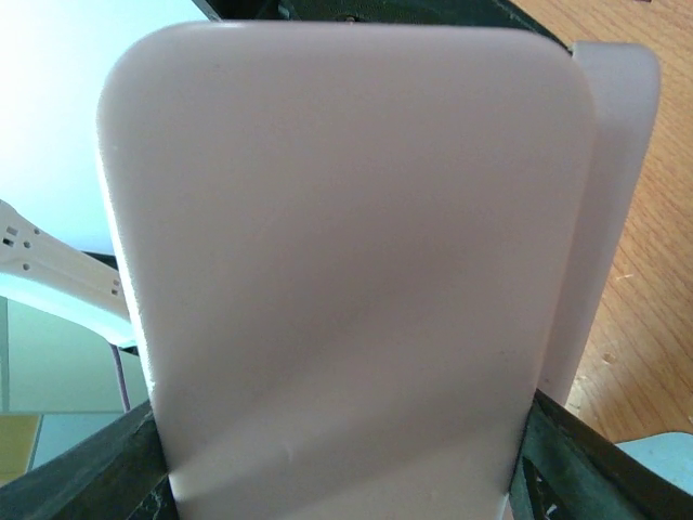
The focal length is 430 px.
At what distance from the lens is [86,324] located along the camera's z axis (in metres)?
0.44

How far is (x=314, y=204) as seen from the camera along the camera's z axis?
61 millimetres

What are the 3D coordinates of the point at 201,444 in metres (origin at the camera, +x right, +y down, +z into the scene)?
(-0.025, 0.033, 0.074)

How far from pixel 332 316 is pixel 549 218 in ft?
0.12

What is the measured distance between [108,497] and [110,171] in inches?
1.88

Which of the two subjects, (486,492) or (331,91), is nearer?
(331,91)

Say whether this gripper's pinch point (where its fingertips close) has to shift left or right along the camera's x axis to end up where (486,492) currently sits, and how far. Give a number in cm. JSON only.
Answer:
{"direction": "right", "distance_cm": 2.6}

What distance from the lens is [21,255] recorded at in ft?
1.11

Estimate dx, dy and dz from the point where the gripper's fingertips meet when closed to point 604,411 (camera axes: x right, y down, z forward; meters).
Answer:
(0.106, 0.031, 0.078)

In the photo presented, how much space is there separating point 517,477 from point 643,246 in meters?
0.13

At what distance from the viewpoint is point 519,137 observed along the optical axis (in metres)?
0.06

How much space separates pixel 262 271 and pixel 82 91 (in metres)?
0.66

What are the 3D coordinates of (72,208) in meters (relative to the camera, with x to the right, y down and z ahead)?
(-0.465, -0.084, 0.711)

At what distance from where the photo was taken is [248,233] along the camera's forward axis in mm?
63

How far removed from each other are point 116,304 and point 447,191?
456 mm

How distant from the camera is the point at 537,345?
0.240ft

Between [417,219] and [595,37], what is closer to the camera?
[417,219]

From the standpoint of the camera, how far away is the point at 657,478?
58 millimetres

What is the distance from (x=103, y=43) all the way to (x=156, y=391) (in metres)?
0.61

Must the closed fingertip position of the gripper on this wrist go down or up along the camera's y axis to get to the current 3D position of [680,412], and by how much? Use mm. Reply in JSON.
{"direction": "down", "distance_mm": 23}

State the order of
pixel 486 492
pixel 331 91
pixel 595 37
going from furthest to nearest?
pixel 595 37 > pixel 486 492 > pixel 331 91

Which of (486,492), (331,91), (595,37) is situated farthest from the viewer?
(595,37)

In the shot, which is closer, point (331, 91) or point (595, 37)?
point (331, 91)

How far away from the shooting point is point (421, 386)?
73 millimetres

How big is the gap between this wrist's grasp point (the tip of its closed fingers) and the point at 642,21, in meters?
0.21

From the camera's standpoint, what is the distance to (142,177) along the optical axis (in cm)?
6.1

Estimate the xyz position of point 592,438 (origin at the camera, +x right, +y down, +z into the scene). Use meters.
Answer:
(0.040, 0.029, 0.068)
